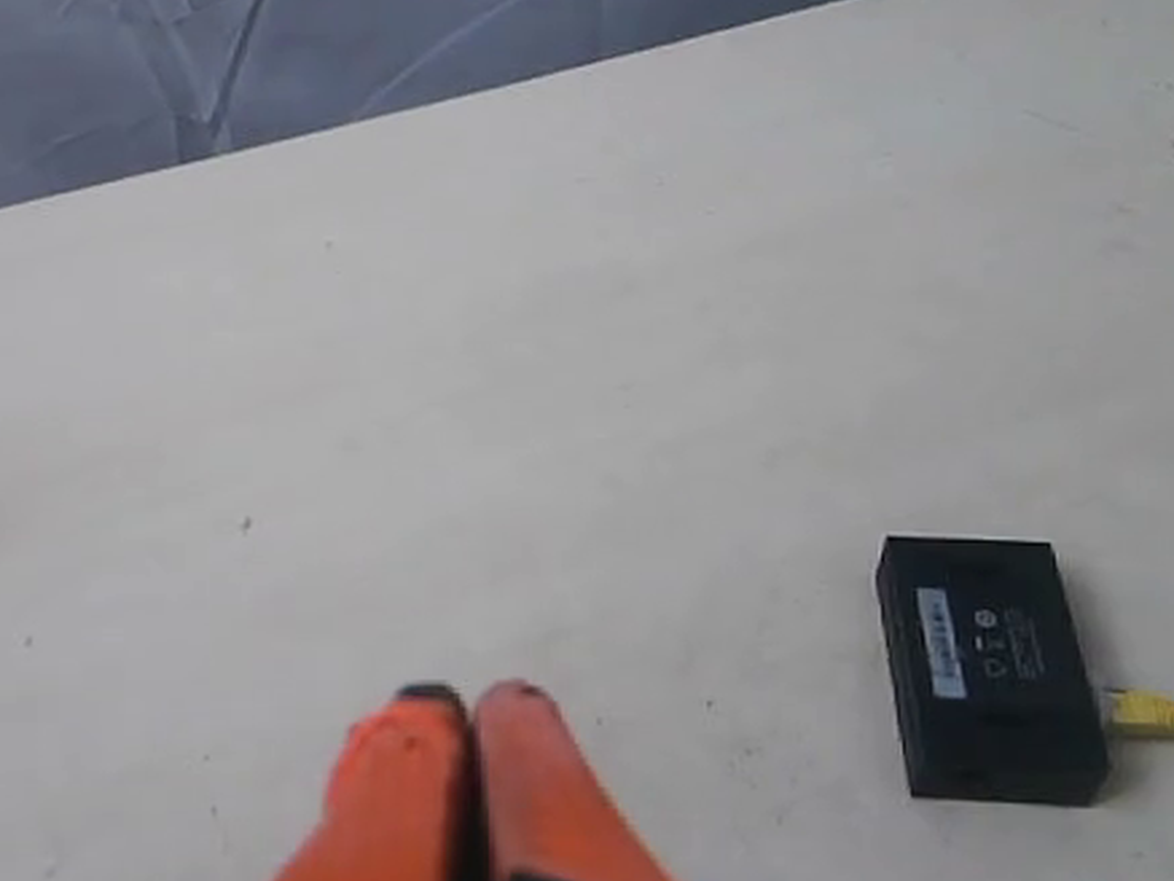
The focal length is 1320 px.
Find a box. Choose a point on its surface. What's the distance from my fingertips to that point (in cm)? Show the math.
Where the fingertips would meet: at (481, 779), depth ≈ 12.0 cm
Box: at (984, 662), depth ≈ 40.5 cm
Ahead = object depth - fingertip depth = 40.5 - 12.0 = 28.5 cm
Right of the fingertips ≈ 15.7 cm
Down from the fingertips ≈ 4.0 cm
Distance = √(ahead² + right² + down²) = √(28.5² + 15.7² + 4.0²) = 32.8 cm
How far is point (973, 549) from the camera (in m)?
0.433
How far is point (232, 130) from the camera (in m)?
0.801
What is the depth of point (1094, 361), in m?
0.525
